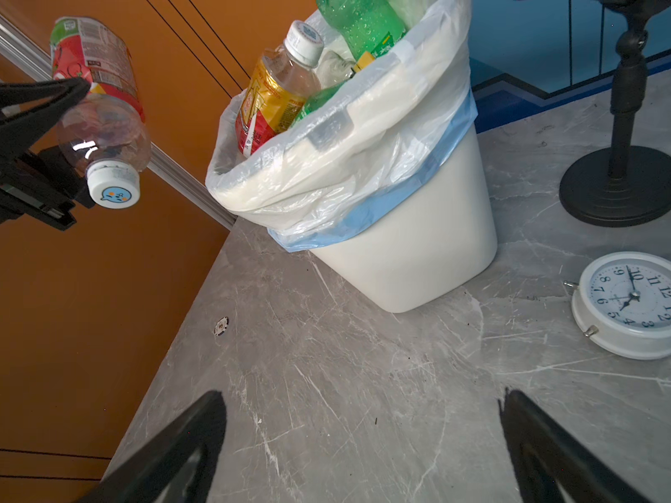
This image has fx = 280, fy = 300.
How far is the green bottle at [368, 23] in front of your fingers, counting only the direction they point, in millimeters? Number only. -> 298
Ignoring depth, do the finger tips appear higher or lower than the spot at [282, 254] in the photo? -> lower
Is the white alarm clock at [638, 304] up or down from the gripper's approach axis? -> down
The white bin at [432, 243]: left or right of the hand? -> right
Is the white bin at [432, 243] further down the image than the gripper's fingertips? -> no
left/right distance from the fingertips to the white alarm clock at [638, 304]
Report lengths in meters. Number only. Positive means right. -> 0.251
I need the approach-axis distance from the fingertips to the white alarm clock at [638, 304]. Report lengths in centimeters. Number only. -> 14.0
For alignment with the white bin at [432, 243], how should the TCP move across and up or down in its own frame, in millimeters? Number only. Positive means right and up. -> [76, -45]
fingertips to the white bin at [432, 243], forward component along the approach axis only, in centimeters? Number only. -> 20.2
